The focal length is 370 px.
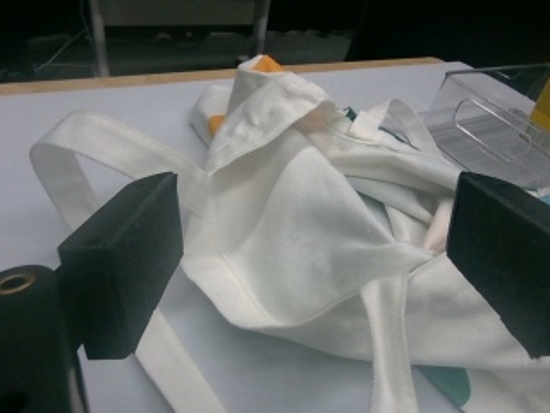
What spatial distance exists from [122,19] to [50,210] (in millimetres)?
1715

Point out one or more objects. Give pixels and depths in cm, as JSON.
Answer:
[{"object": "white tote bag", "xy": [315, 214], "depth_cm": 22.9}]

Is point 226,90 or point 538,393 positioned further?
point 226,90

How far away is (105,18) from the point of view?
1.639 m

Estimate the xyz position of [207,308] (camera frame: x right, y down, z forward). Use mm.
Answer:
(-42, 63, 232)

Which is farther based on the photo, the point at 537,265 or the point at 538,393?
the point at 538,393

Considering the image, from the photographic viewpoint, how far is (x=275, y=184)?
0.250 meters

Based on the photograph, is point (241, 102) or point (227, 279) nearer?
point (227, 279)

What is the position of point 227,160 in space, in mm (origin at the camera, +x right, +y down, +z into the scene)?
(-29, -28, 235)

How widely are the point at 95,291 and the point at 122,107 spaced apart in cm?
35.0

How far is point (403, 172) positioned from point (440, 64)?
0.488 meters

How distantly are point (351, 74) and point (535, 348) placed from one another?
1.765 ft

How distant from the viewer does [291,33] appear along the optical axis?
2700 mm

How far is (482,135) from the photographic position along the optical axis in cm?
40.5

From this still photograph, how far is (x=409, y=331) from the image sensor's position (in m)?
0.197

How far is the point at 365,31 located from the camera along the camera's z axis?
1611 mm

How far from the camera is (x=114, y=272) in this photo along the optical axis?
7.1 cm

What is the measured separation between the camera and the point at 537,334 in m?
0.077
